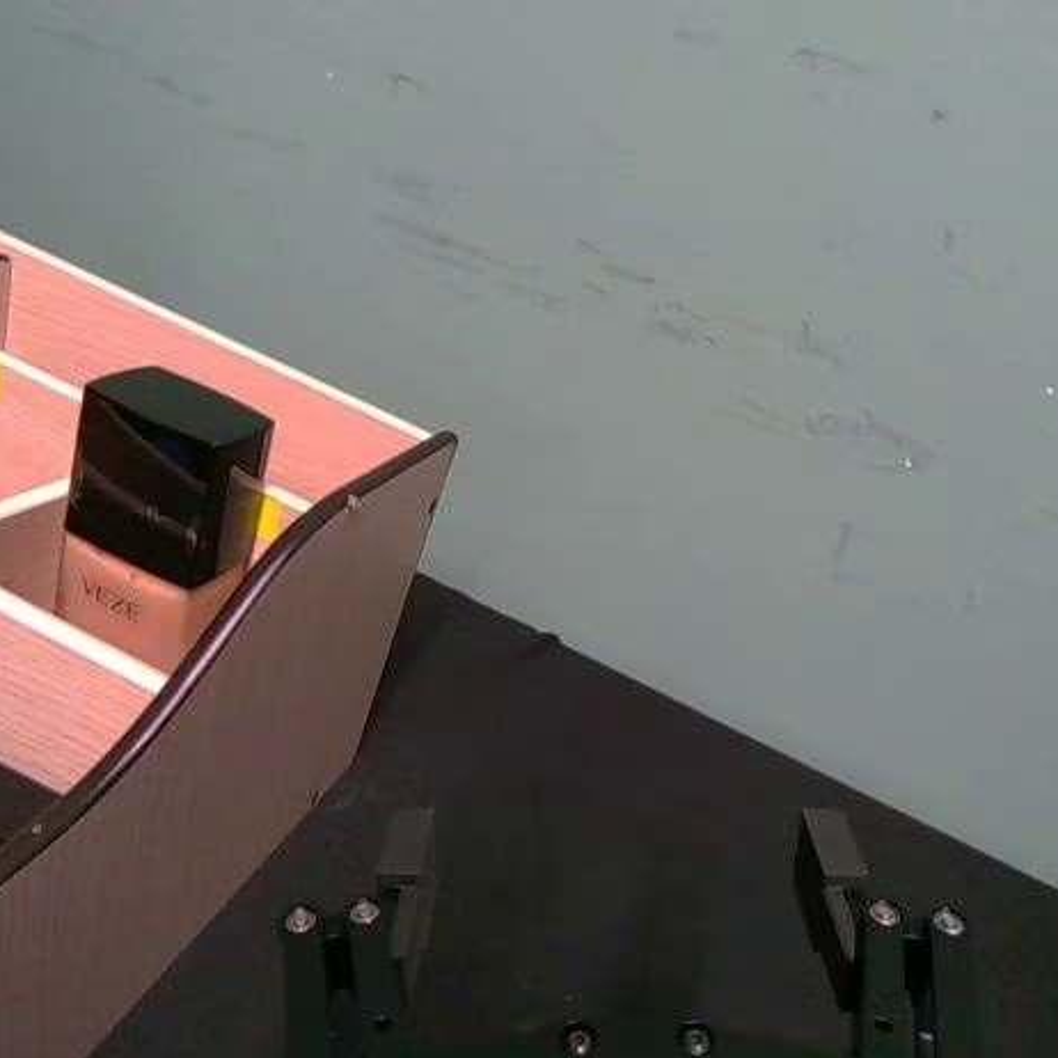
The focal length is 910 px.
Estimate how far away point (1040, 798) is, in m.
0.432
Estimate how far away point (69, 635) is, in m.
0.193
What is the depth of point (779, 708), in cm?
45.7
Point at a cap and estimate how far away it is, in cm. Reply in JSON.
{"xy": [172, 452], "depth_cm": 20.5}
